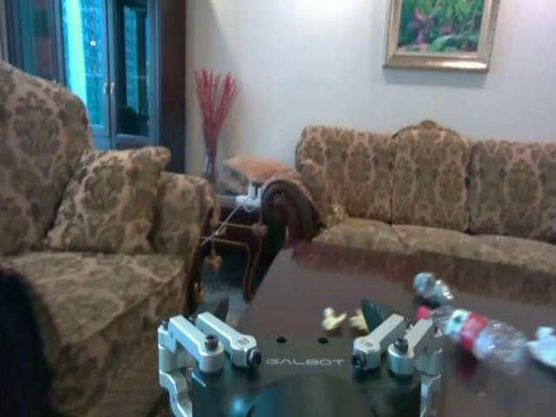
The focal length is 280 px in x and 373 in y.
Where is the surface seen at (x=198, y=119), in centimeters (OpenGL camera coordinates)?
(-80.5, 65.0, -269.0)

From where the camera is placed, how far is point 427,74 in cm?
224.8

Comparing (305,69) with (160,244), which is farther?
(305,69)

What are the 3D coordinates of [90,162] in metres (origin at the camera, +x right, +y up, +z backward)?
(-0.839, 0.157, -1.220)

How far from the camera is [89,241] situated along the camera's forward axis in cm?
107.2

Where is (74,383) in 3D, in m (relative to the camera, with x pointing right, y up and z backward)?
(-0.489, -0.306, -0.652)

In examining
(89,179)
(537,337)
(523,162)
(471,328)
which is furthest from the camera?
(523,162)

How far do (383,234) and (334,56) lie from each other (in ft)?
4.271

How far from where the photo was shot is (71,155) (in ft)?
4.129

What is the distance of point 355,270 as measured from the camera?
3.080 feet

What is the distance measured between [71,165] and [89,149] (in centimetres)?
10.4

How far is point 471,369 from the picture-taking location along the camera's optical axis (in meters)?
0.497

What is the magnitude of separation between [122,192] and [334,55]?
1893 mm

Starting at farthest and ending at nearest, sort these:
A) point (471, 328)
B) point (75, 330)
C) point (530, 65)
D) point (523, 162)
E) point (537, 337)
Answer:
1. point (530, 65)
2. point (523, 162)
3. point (75, 330)
4. point (537, 337)
5. point (471, 328)

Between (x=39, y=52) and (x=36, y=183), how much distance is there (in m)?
2.047

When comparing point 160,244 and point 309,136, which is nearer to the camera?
point 160,244

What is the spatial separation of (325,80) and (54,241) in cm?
204.6

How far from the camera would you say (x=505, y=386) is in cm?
46.3

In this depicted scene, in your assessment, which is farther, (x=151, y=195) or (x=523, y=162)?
(x=523, y=162)

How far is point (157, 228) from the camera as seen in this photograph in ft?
3.904

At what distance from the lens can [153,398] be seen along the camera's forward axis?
3.355 ft

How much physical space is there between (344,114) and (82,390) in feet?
7.263

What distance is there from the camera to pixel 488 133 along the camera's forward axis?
2.195m
